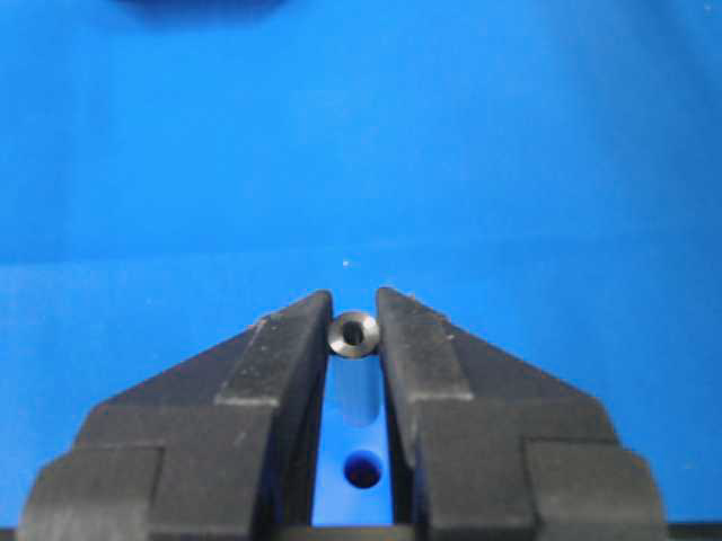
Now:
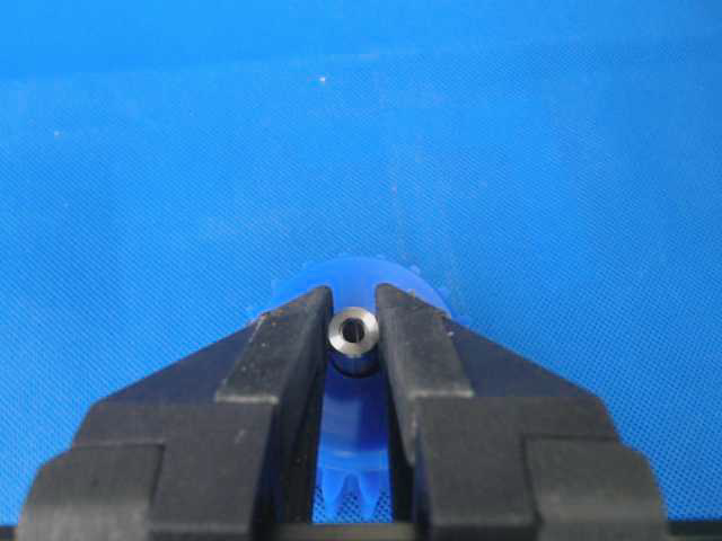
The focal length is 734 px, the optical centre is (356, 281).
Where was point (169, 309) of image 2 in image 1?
hidden
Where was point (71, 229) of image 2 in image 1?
hidden
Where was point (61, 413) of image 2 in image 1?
hidden
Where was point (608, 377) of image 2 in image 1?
hidden
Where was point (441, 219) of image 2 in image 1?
hidden
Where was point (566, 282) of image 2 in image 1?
hidden
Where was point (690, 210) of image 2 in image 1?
[625, 378]
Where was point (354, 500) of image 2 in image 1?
out of view
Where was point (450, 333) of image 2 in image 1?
on the gripper
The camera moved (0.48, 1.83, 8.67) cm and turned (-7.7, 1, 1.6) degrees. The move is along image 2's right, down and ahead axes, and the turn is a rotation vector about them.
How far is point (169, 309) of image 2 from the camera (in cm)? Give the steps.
Match in image 1: hidden, so can't triangulate
Depth ~ 21.5 cm
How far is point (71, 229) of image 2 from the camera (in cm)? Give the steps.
Match in image 1: hidden, so can't triangulate
Depth ~ 22.5 cm
